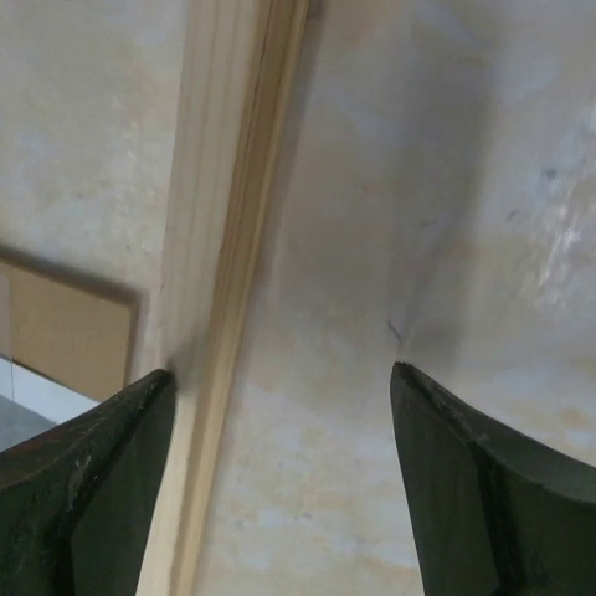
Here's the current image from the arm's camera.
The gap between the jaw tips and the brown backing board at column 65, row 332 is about 2.9 in.
